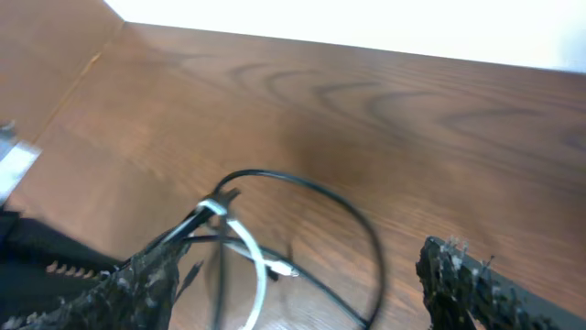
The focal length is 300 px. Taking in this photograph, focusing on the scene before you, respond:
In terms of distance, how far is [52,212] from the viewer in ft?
2.08

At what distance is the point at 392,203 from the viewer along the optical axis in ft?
1.27

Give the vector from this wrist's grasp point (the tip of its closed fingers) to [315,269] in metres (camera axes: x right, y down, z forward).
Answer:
(0.033, 0.104, 0.293)

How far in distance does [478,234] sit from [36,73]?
1018 millimetres

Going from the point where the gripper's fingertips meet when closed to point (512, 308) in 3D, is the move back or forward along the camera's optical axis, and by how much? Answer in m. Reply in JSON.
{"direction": "back", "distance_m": 0.035}

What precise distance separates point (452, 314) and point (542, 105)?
1.346ft

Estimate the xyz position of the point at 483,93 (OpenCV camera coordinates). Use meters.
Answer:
(0.264, -0.096, 0.401)

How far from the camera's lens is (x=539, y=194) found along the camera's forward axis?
33.2cm

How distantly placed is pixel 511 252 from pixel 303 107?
34.2 cm

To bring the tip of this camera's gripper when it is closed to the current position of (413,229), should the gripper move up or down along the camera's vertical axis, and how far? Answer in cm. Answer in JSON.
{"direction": "down", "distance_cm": 4.7}

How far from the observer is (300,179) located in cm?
44.7

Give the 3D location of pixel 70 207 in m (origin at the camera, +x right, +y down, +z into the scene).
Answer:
(-0.463, 0.093, 0.619)

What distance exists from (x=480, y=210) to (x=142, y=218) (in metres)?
0.53

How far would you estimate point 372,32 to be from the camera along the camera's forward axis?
46.8cm

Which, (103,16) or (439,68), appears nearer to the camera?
(439,68)

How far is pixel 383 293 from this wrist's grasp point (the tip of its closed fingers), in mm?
301

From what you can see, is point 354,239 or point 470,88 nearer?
point 354,239

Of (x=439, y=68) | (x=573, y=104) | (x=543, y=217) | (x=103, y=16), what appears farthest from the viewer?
(x=103, y=16)

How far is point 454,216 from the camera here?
1.162 feet

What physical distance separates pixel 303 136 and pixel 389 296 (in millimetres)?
258

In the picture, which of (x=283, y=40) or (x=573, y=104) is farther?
(x=283, y=40)

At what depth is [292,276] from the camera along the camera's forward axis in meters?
0.40

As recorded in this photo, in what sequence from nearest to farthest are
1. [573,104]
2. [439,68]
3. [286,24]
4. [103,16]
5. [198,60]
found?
[573,104] < [439,68] < [286,24] < [198,60] < [103,16]

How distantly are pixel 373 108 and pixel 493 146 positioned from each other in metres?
0.17

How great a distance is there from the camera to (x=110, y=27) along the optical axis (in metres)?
0.85

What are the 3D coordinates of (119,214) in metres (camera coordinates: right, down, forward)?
(-0.322, 0.097, 0.557)

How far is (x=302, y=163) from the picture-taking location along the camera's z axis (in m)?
0.46
